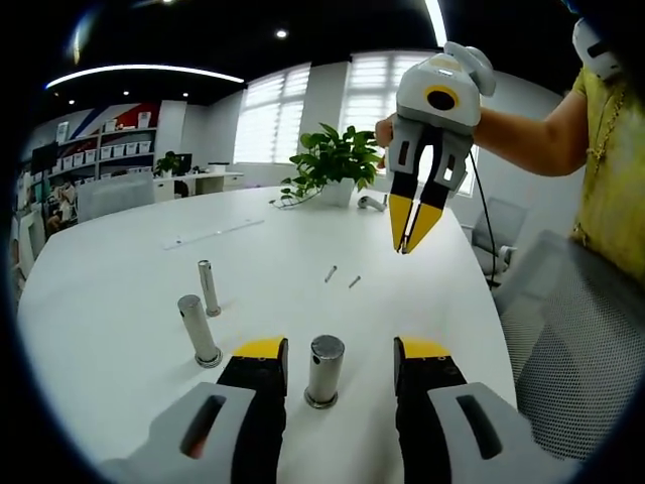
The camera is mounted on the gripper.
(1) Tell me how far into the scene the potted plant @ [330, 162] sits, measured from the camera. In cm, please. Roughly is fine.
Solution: 79 cm
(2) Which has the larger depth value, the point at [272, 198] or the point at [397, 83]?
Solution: the point at [397, 83]
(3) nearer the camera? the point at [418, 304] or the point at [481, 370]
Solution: the point at [481, 370]
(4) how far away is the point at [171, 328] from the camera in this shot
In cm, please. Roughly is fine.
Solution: 16 cm
